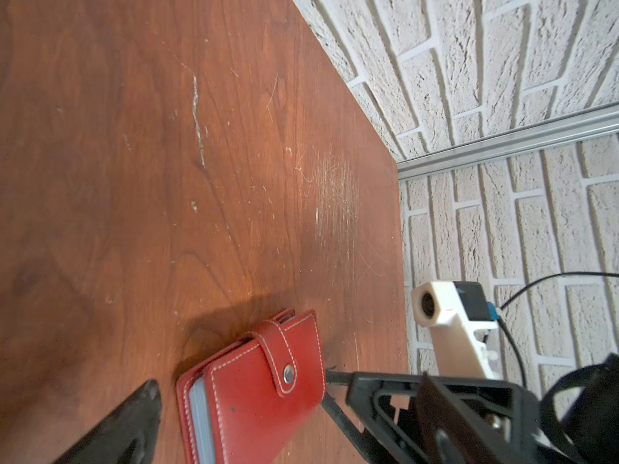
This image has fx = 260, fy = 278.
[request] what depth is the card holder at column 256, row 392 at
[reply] Approximately 14.4 cm
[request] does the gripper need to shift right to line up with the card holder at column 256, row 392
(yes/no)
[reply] No
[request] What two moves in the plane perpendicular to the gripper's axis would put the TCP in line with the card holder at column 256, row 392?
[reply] Left by 1.7 cm, down by 4.6 cm
